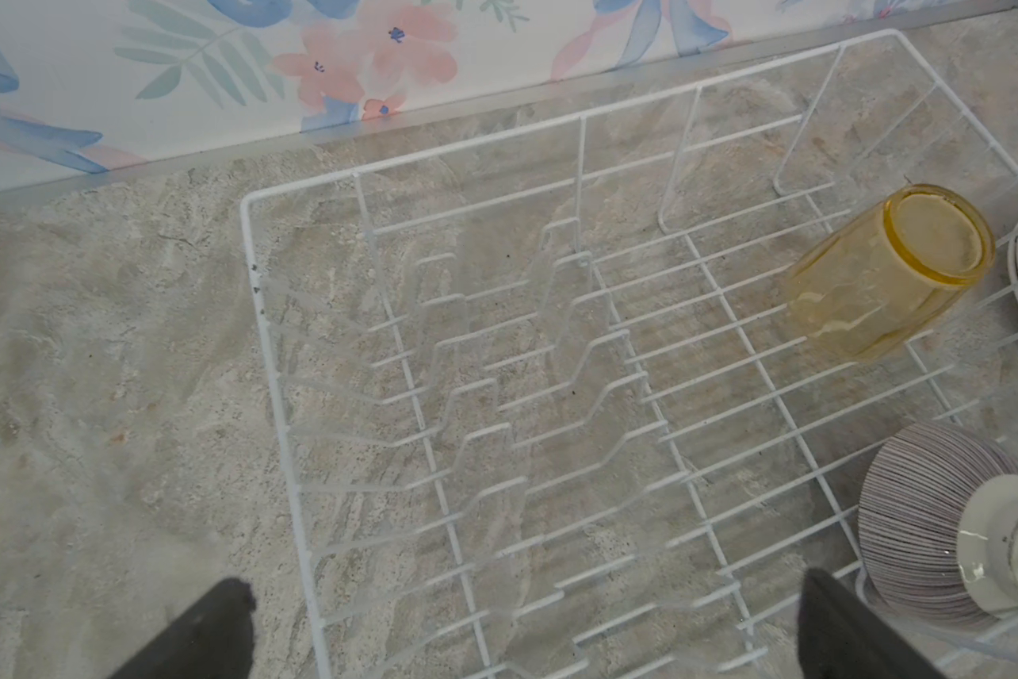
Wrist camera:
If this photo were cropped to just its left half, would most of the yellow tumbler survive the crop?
No
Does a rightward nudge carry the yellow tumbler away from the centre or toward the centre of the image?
Away from the centre
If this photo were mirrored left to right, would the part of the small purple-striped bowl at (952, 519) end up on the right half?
No
